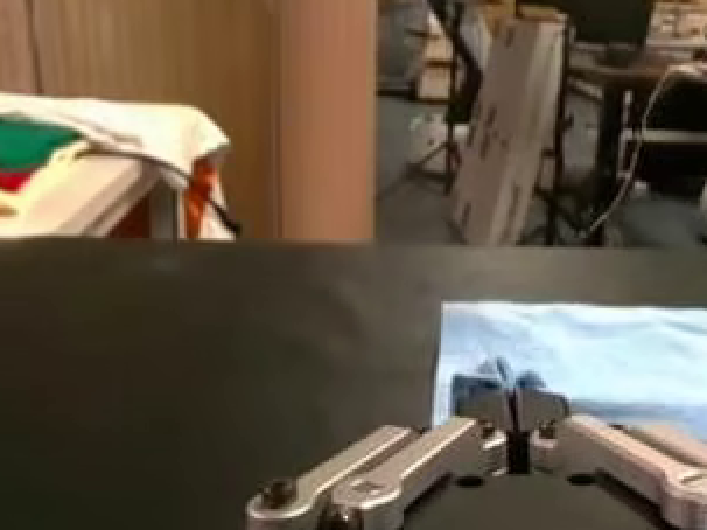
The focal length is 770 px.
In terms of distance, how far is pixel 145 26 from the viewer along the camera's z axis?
1.960 metres

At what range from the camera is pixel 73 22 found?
189.7cm

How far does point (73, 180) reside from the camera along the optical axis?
32.45 inches

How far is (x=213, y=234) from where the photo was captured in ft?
4.305

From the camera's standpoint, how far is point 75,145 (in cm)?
91.0

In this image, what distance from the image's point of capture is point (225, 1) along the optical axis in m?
2.020

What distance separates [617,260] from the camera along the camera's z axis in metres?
0.608

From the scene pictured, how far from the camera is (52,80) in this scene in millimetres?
1925

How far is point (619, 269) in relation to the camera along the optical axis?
593mm
